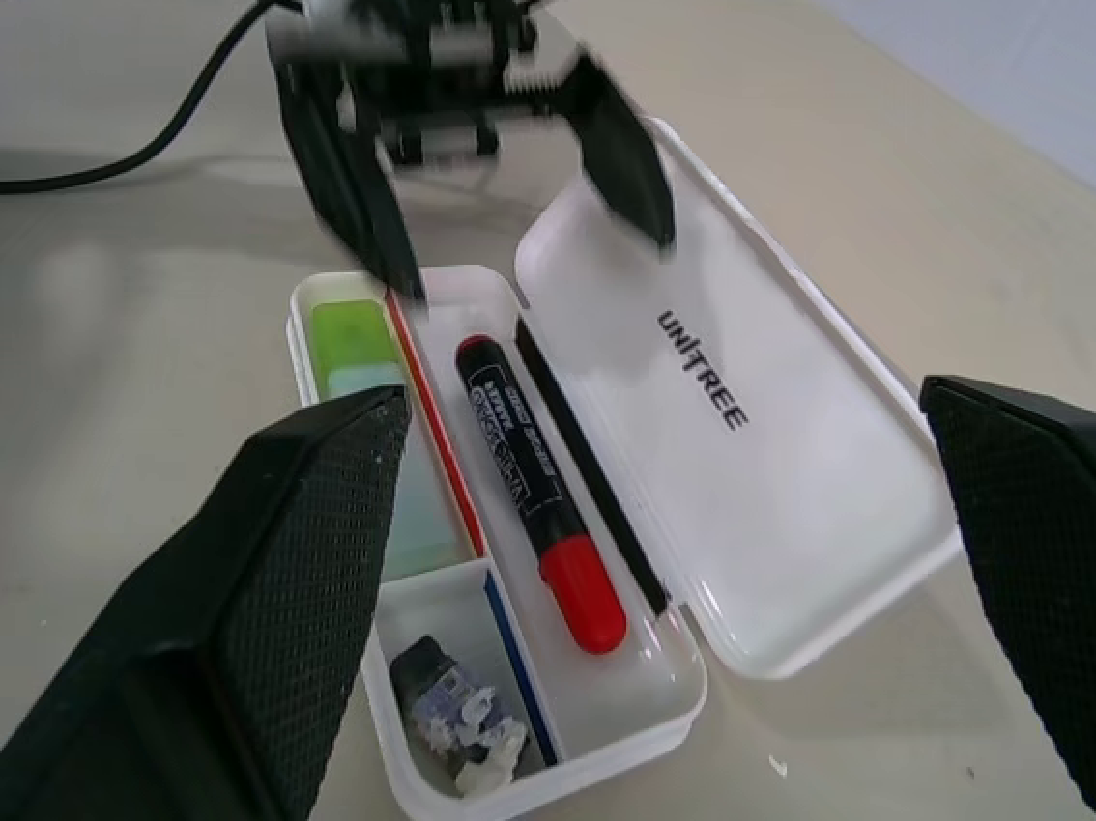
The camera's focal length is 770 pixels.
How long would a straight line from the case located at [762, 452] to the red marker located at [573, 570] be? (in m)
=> About 0.066 metres
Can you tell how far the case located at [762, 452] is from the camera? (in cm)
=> About 22.3 centimetres
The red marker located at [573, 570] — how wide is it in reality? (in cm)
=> About 1.7 centimetres
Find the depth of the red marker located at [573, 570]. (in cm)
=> About 22.8 centimetres
